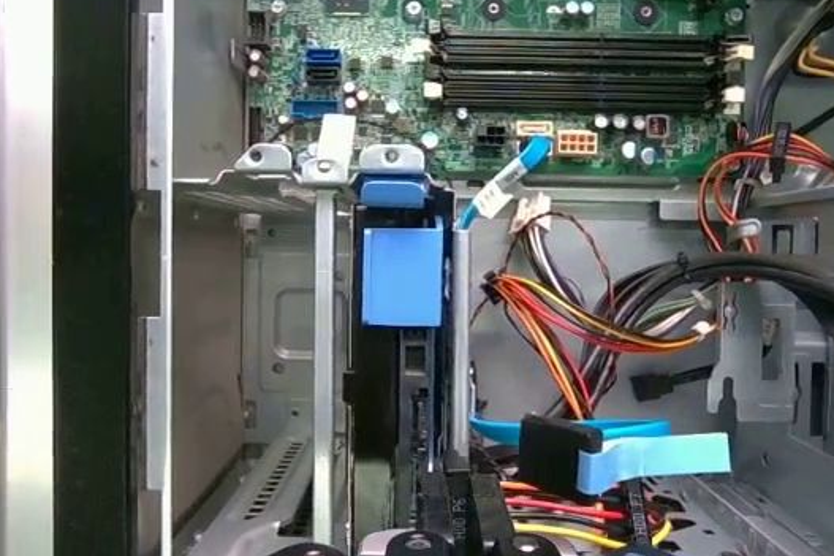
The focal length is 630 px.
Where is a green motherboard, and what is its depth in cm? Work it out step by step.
Position in the image: (454, 8)
Edges: (250, 26), (744, 26)
Size in pixels = 744 - 250 = 494 px
Physical size ≈ 24.3 cm
Depth = focal length · physical size / size in pixels = 630 · 24.3 / 494 = 31.0 cm
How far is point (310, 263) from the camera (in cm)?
32.4
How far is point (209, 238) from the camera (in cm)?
26.5
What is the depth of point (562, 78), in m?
0.303
